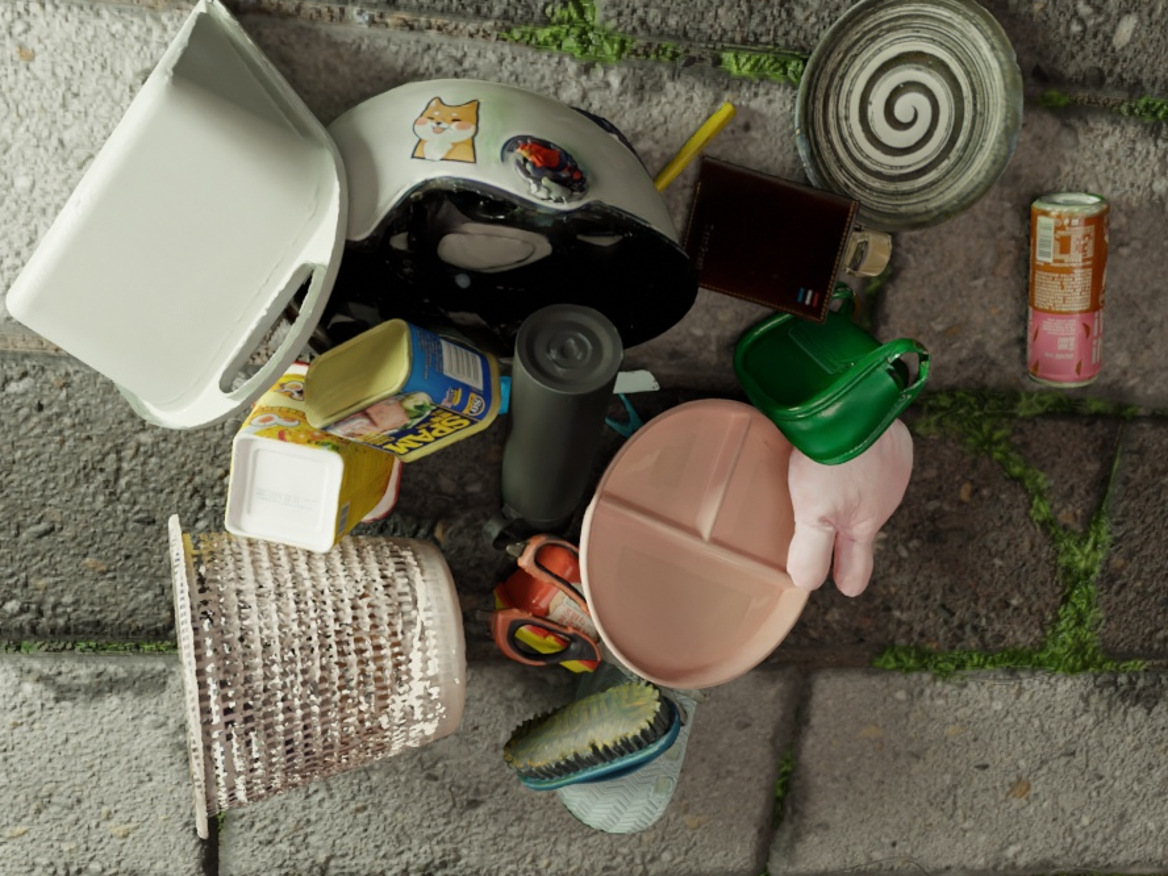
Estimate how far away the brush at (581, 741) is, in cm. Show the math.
Opposite edges: (514, 771), (677, 705)
Physical size across the line of sight ~ 13.7 cm
Size in pixels = sqrt((677 - 514)**2 + (771 - 705)**2) = 176 px
Focal length ~ 1210 px
Depth = focal length * physical size / size in pixels = 1210 * 13.7 / 176 = 94.2 cm
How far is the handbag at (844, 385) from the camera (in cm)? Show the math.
Opposite edges: (751, 327), (879, 440)
Physical size across the line of sight ~ 12.9 cm
Size in pixels = sqrt((879 - 751)**2 + (440 - 327)**2) = 171 px
Depth = focal length * physical size / size in pixels = 1210 * 12.9 / 171 = 91.3 cm
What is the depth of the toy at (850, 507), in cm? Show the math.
Opposite edges: (899, 420), (796, 586)
Physical size across the line of sight ~ 15.7 cm
Size in pixels = sqrt((899 - 796)**2 + (586 - 420)**2) = 195 px
Depth = focal length * physical size / size in pixels = 1210 * 15.7 / 195 = 97.4 cm
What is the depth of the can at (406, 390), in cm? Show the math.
Opposite edges: (311, 362), (486, 428)
Physical size across the line of sight ~ 12.2 cm
Size in pixels = sqrt((486 - 311)**2 + (428 - 362)**2) = 187 px
Depth = focal length * physical size / size in pixels = 1210 * 12.2 / 187 = 78.9 cm
